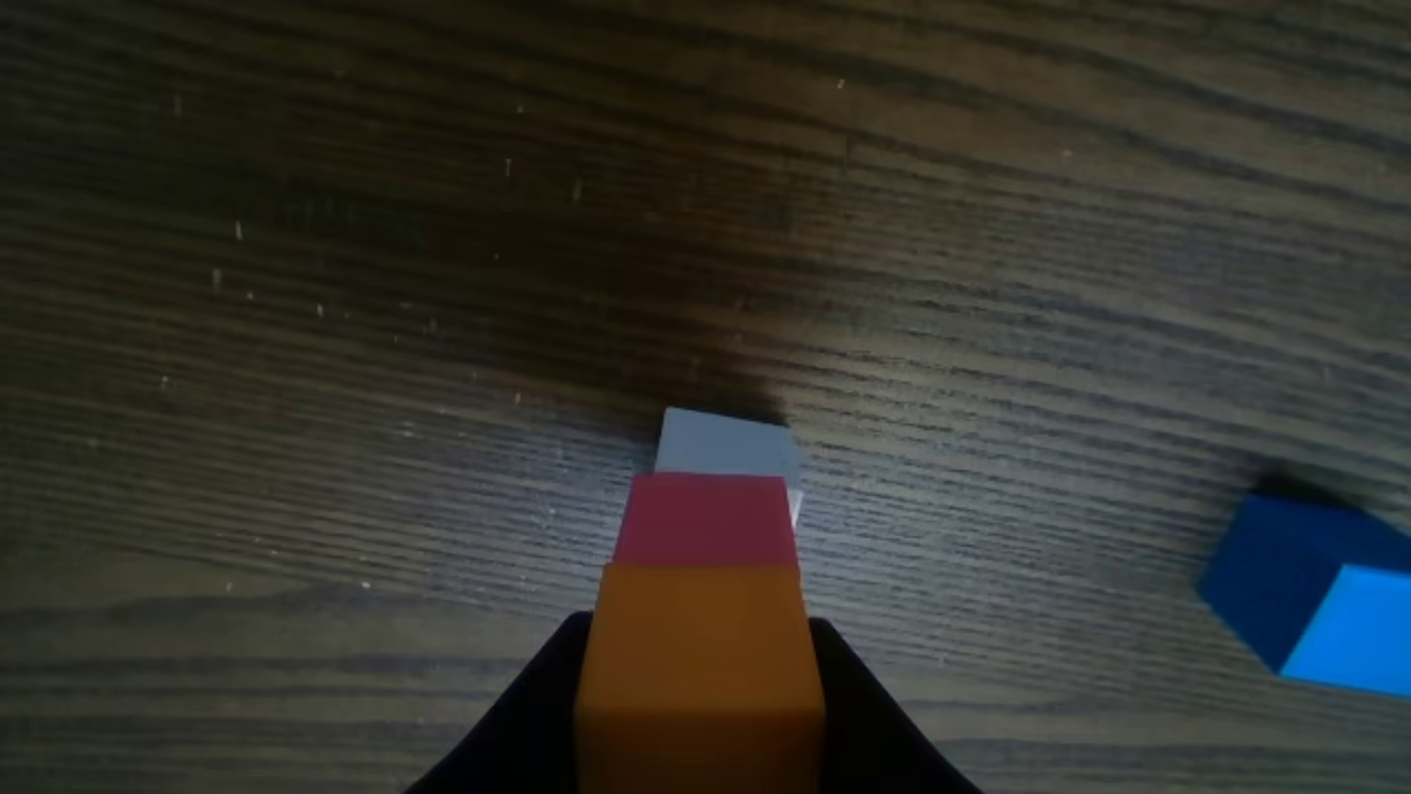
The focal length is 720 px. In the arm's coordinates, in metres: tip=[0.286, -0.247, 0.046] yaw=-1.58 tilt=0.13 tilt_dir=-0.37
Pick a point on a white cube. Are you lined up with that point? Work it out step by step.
White cube: pixel (722, 442)
Going straight down, the gripper lands at: (696, 477)
Offset right in the picture ~ 0.006 m
Offset up in the picture ~ 0.012 m
Picture right, in the arm's axes = (cos(yaw), sin(yaw)) = (cos(-1.58), sin(-1.58)) = (-0.009, -1.000)
Picture up, in the arm's axes = (-sin(yaw), cos(yaw)) = (1.000, -0.009)
Move = offset right * picture right + offset up * picture up = 0.006 * (-0.009, -1.000) + 0.012 * (1.000, -0.009) = (0.012, -0.006) m
Target = tip + move = (0.286, -0.247) + (0.012, -0.006) = (0.298, -0.253) m
Distance to move = sqrt(0.012**2 + (-0.006)**2) = 0.013 m
Lined up (within 0.02 m)? 0.013 < 0.02, so yes
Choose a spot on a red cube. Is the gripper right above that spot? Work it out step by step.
Red cube: pixel (706, 519)
Going straight down, the gripper lands at: (696, 477)
Offset right in the picture ~ 0.003 m
Offset up in the picture ~ 0.014 m, after correcting for the viewing angle (in raw pixels, the point is below the landing spot)
Picture right, in the arm's axes = (cos(yaw), sin(yaw)) = (cos(-1.58), sin(-1.58)) = (-0.009, -1.000)
Picture up, in the arm's axes = (-sin(yaw), cos(yaw)) = (1.000, -0.009)
Move = offset right * picture right + offset up * picture up = 0.003 * (-0.009, -1.000) + 0.014 * (1.000, -0.009) = (0.014, -0.003) m
Target = tip + move = (0.286, -0.247) + (0.014, -0.003) = (0.300, -0.250) m
Distance to move = sqrt(0.014**2 + (-0.003)**2) = 0.014 m
Lined up (within 0.02 m)? 0.014 < 0.02, so yes
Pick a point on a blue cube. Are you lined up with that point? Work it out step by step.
Blue cube: pixel (1306, 585)
Going straight down, the gripper lands at: (696, 477)
Offset right in the picture ~ 0.112 m
Offset up in the picture ~ -0.010 m
Picture right, in the arm's axes = (cos(yaw), sin(yaw)) = (cos(-1.58), sin(-1.58)) = (-0.009, -1.000)
Picture up, in the arm's axes = (-sin(yaw), cos(yaw)) = (1.000, -0.009)
Move = offset right * picture right + offset up * picture up = 0.112 * (-0.009, -1.000) + (-0.010) * (1.000, -0.009) = (-0.011, -0.112) m
Target = tip + move = (0.286, -0.247) + (-0.011, -0.112) = (0.275, -0.359) m
Distance to move = sqrt((-0.011)**2 + (-0.112)**2) = 0.113 m
Lined up (within 0.02 m)? 0.113 >= 0.02, so no
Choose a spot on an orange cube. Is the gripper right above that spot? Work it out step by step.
Orange cube: pixel (695, 689)
Going straight down, the gripper lands at: (696, 477)
Offset right in the picture ~ 0.001 m
Offset up in the picture ~ 0.013 m, after correcting for the viewing angle (in raw pixels, the point is below the landing spot)
Picture right, in the arm's axes = (cos(yaw), sin(yaw)) = (cos(-1.58), sin(-1.58)) = (-0.009, -1.000)
Picture up, in the arm's axes = (-sin(yaw), cos(yaw)) = (1.000, -0.009)
Move = offset right * picture right + offset up * picture up = 0.001 * (-0.009, -1.000) + 0.013 * (1.000, -0.009) = (0.013, -0.001) m
Target = tip + move = (0.286, -0.247) + (0.013, -0.001) = (0.299, -0.248) m
Distance to move = sqrt(0.013**2 + (-0.001)**2) = 0.013 m
Lined up (within 0.02 m)? 0.013 < 0.02, so yes
